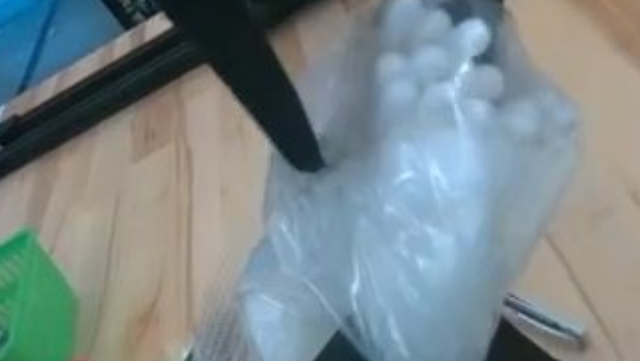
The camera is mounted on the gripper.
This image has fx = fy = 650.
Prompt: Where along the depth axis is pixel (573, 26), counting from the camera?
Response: 40.0 cm

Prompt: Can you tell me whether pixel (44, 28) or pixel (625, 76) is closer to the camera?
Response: pixel (625, 76)

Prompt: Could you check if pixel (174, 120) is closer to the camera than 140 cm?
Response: yes

